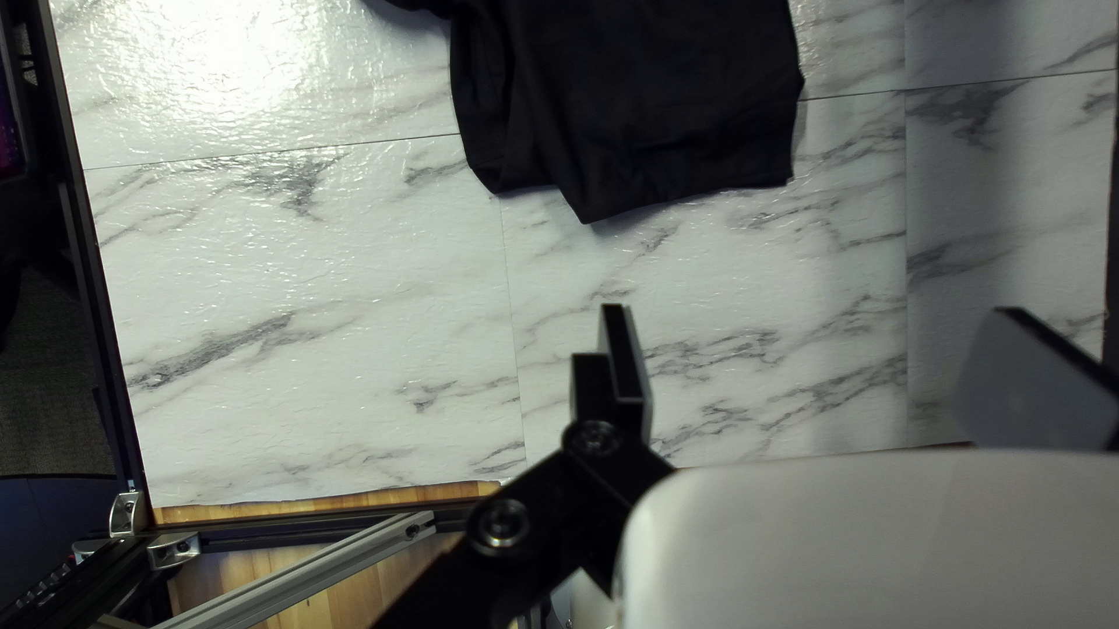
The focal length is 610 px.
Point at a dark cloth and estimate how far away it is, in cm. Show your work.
Location: (627, 95)
Endpoints: (456, 111), (795, 111)
Span in the image = 795 - 456 = 339 px
Physical span ≈ 24.7 cm
Distance = focal length * physical span / span in the image = 610 * 24.7 / 339 = 44.4 cm
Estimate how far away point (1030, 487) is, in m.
0.075
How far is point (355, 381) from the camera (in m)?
0.483
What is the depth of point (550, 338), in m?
0.479
